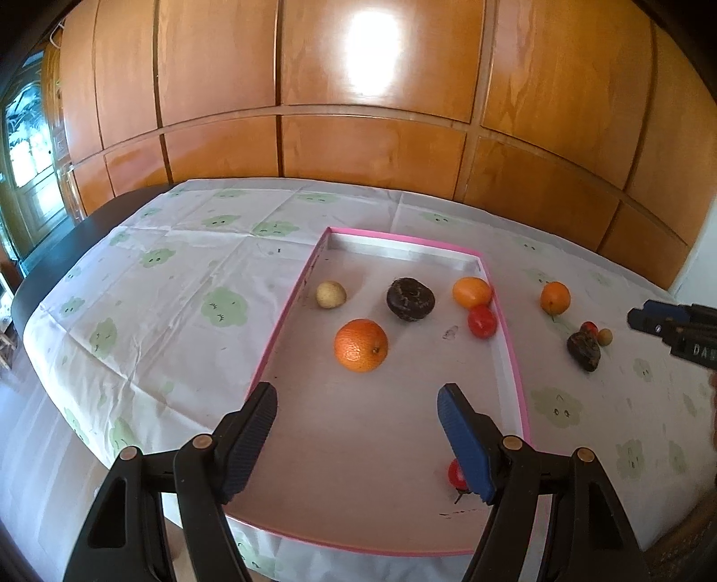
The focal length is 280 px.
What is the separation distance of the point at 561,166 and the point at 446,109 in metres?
0.26

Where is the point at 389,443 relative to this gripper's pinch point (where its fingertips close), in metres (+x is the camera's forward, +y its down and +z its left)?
(0.045, 0.058, -0.023)

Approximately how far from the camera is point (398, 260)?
1.070 ft

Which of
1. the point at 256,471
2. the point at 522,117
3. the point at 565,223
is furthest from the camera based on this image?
the point at 565,223

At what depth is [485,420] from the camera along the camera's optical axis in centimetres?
8.2

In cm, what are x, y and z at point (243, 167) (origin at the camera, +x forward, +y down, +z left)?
(55.2, -34.4, 27.0)

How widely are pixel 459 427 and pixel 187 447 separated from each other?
0.295 feet

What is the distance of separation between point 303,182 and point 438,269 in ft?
1.15

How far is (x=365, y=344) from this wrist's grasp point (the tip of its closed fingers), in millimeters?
60

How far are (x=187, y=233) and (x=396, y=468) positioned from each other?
0.43 meters

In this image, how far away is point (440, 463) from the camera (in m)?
0.17

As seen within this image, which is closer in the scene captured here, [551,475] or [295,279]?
[551,475]

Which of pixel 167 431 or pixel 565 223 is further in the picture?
pixel 565 223

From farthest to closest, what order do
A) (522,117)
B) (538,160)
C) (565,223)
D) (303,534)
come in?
(565,223) > (538,160) > (522,117) > (303,534)

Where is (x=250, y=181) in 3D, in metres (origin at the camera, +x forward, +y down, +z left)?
(0.521, -0.282, 0.231)

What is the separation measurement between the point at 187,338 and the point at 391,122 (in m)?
0.49

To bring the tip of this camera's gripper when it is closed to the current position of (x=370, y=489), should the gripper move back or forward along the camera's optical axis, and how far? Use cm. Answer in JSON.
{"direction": "forward", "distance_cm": 2.1}

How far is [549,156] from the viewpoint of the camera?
0.38 meters

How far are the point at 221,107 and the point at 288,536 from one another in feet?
2.40

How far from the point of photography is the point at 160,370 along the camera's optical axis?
20.2cm

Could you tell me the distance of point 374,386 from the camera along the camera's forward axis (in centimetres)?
20.8

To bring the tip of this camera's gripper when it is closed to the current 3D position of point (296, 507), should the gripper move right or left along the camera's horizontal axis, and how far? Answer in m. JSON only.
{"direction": "left", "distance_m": 0.038}

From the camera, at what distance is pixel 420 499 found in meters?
0.15

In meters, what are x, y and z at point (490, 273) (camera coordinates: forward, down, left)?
(0.335, -0.051, -0.179)

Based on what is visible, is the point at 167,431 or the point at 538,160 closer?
the point at 167,431

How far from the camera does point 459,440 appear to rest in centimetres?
8.4

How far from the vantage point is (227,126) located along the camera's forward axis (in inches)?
18.86
